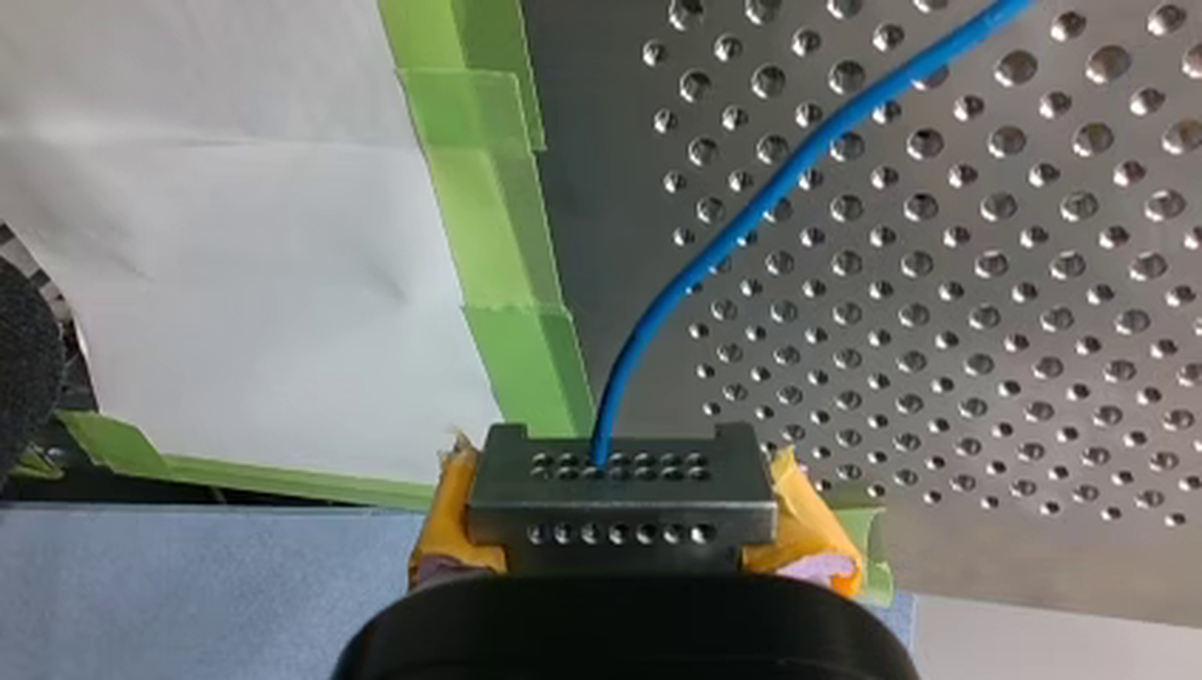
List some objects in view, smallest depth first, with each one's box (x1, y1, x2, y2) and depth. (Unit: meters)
green tape: [400, 68, 530, 156], 0.268 m
white paper sheet: [0, 0, 499, 482], 0.335 m
green tape: [465, 309, 592, 436], 0.344 m
green tape: [833, 507, 896, 606], 0.378 m
green tape: [57, 411, 434, 510], 0.504 m
green tape: [9, 448, 62, 482], 0.529 m

